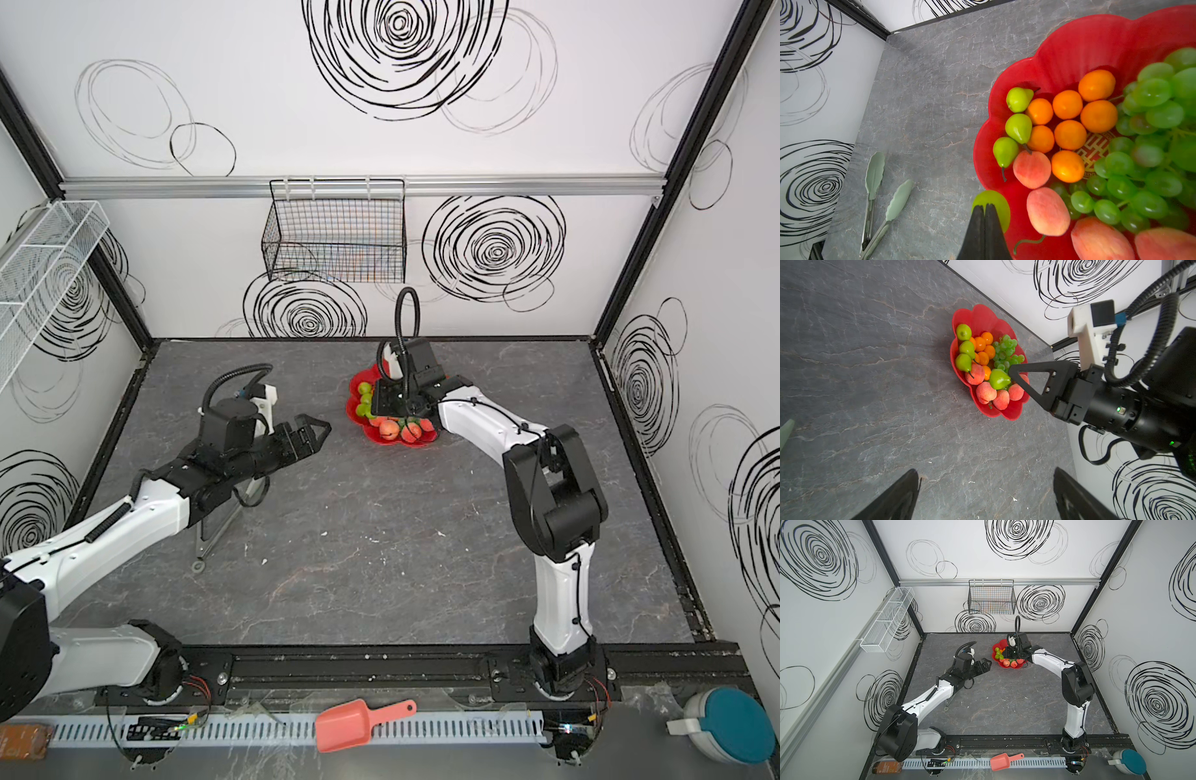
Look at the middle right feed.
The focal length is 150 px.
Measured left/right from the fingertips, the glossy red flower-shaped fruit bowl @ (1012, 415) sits 0.06 m to the right.
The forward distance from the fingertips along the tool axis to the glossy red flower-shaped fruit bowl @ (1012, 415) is 0.21 m.
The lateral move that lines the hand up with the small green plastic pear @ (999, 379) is 0.03 m to the right.
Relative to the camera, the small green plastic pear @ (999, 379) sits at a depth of 0.31 m.
